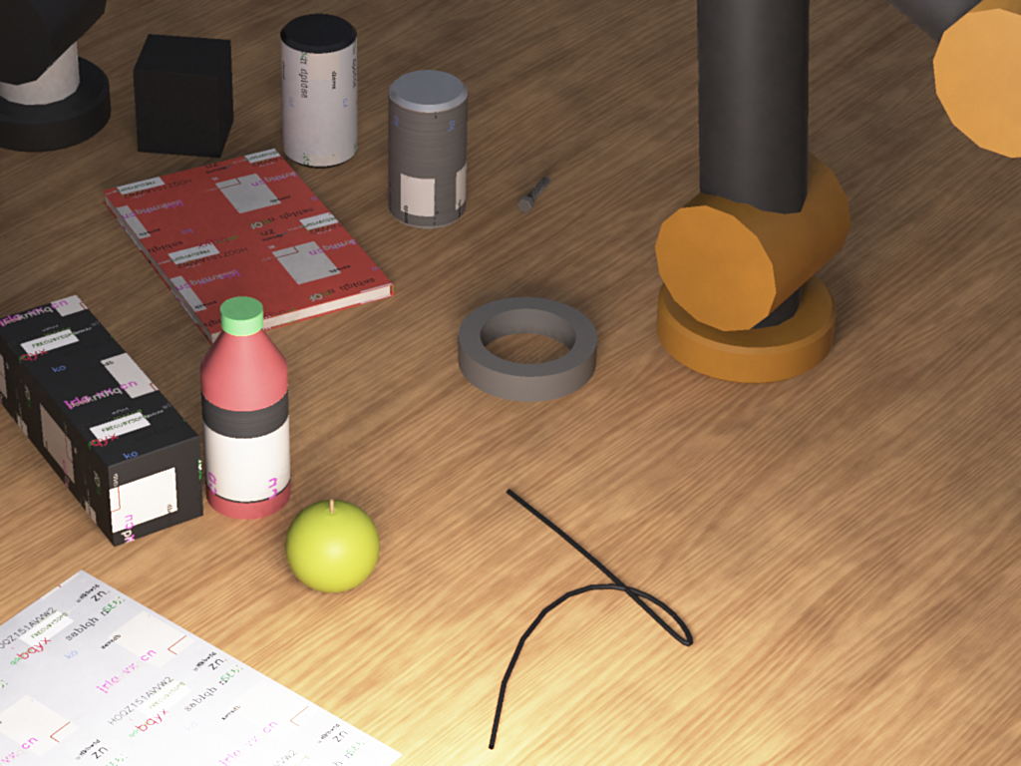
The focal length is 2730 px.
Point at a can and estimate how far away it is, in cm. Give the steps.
Pixel: (319, 90)
Edge pixels: (318, 14), (320, 167)
Size in pixels = √((320 - 318)² + (167 - 14)²) = 153 px
Physical size ≈ 13.3 cm
Distance = focal length × physical size / size in pixels = 2730 × 13.3 / 153 = 237.3 cm
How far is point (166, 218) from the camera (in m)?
2.30
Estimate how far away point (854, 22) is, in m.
2.64
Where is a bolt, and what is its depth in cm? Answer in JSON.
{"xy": [532, 195], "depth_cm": 234.9}
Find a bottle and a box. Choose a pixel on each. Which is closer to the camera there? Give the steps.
Bottle: pixel (245, 416), depth ≈ 194.1 cm
Box: pixel (183, 96), depth ≈ 236.8 cm
Comparison: 194.1 < 236.8
Answer: bottle
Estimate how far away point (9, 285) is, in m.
2.23
